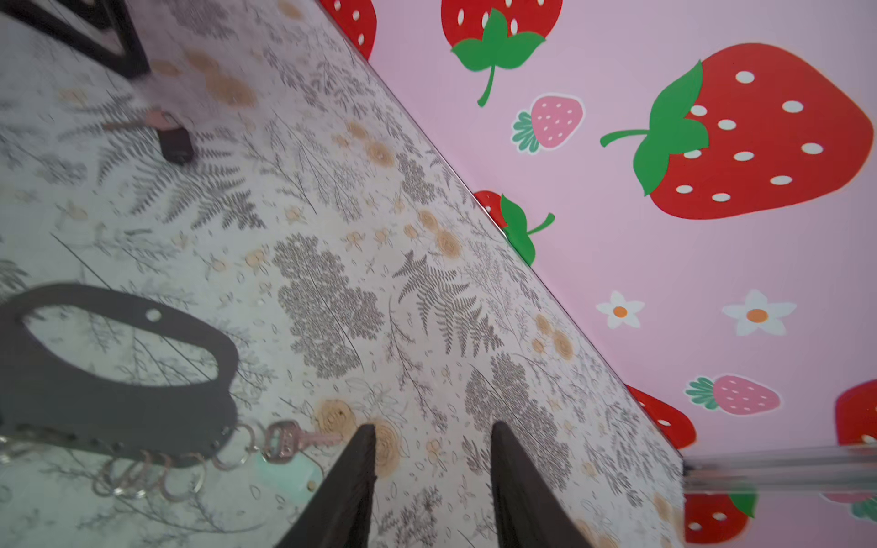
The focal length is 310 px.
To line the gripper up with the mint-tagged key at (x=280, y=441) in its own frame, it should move 10.6 centimetres left and 11.2 centimetres down.
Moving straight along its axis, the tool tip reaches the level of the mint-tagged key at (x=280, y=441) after 8.0 centimetres.
